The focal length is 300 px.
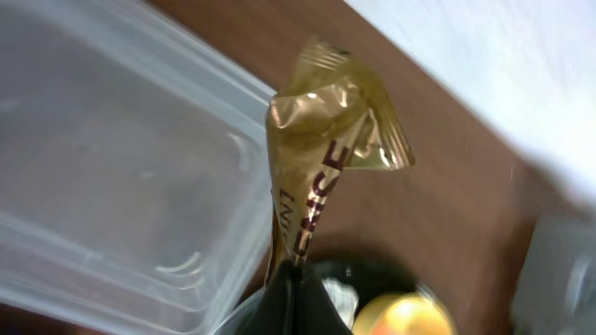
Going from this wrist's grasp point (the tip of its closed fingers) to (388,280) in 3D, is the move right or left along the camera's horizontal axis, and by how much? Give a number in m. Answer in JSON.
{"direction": "right", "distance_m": 0.108}

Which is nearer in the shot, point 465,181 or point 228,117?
point 228,117

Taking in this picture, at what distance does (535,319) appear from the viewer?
0.402m

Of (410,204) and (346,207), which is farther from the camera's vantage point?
(410,204)

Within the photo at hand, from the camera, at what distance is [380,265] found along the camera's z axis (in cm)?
35.6

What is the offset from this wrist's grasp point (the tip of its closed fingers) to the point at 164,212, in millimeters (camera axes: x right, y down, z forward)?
(-125, 8, 187)

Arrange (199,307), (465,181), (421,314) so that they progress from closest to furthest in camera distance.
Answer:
1. (199,307)
2. (421,314)
3. (465,181)

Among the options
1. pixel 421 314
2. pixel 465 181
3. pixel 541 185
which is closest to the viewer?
pixel 421 314

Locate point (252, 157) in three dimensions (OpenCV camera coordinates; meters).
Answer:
(-0.048, -0.011, 0.313)

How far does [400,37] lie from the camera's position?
1.292 feet

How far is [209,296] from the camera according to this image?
0.949 ft

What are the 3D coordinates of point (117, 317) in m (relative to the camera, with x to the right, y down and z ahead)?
(-0.160, 0.132, 0.264)

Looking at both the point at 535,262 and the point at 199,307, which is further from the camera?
the point at 535,262

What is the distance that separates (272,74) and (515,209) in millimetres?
396

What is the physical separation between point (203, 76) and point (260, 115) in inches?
2.67

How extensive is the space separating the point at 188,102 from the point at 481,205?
1.308 feet

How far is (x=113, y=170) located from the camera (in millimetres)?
270

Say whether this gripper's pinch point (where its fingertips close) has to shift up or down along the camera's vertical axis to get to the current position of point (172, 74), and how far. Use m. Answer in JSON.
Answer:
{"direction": "up", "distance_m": 0.124}

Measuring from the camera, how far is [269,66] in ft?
1.086

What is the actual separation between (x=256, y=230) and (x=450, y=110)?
1.003ft

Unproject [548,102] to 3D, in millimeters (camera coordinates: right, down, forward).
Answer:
(337, -89, 403)

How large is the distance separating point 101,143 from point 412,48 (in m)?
0.377

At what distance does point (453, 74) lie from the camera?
1.374ft

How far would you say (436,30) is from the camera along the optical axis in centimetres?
37.8

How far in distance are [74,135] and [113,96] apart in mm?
47

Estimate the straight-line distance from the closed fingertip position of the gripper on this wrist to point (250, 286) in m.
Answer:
0.229

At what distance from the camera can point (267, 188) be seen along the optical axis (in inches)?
12.40
